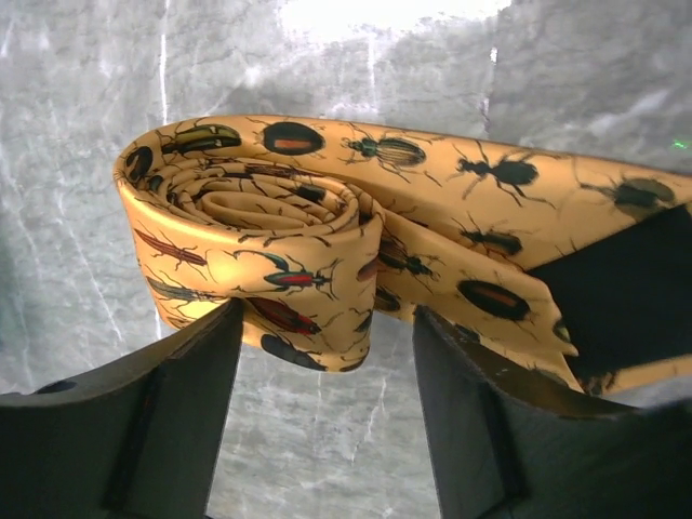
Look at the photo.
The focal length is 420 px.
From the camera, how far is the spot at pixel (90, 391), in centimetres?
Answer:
The spot at pixel (90, 391) sits about 7.0 cm away.
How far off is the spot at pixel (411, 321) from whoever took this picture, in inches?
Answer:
About 6.3 in from the camera.
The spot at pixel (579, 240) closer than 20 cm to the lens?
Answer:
yes
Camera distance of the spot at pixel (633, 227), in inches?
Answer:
That's 4.6 in.
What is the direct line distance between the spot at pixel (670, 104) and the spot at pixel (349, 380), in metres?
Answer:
Roughly 0.156 m.
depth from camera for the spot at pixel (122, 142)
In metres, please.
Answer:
0.194 m.
